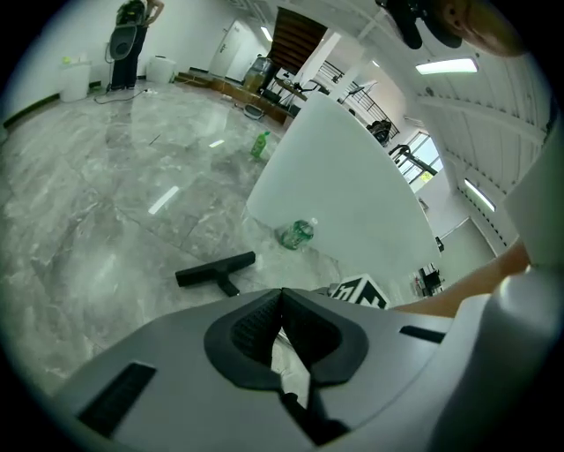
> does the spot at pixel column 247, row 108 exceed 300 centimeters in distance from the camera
no
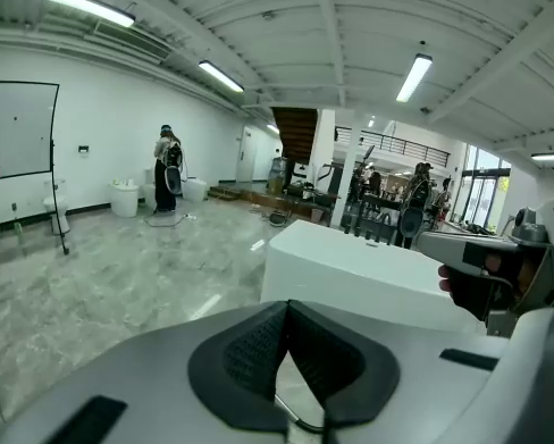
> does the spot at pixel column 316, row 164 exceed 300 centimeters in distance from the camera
yes
